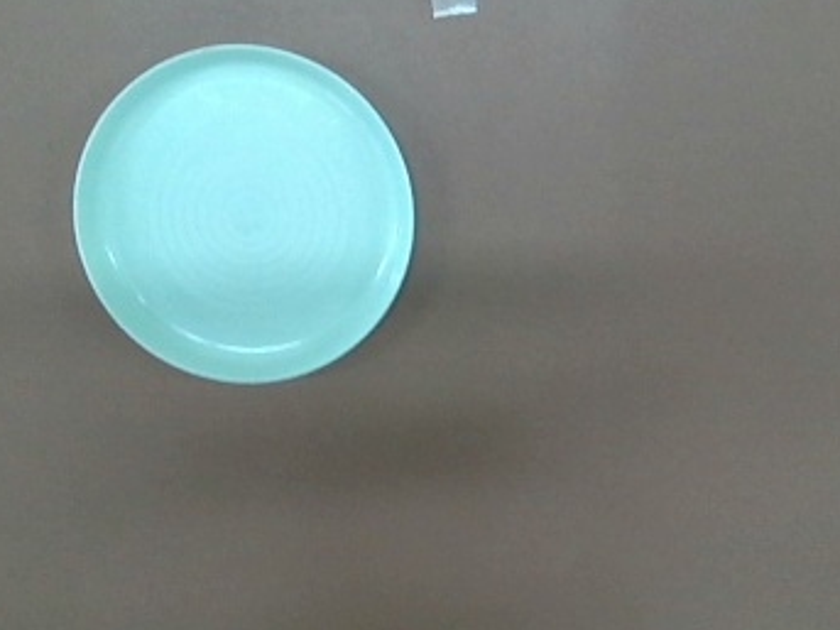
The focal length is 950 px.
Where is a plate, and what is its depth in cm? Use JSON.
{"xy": [243, 207], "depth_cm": 53.3}
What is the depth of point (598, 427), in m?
0.572
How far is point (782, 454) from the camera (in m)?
0.581
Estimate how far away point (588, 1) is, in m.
0.514
